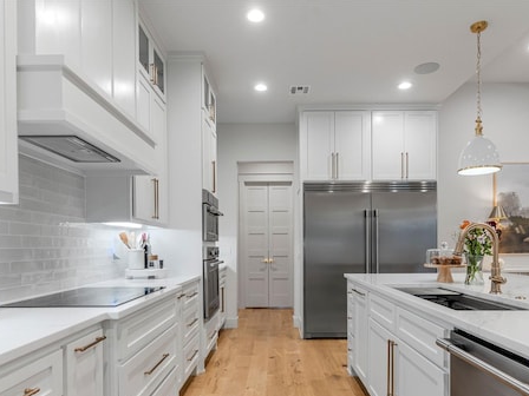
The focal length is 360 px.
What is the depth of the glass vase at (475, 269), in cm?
227.1
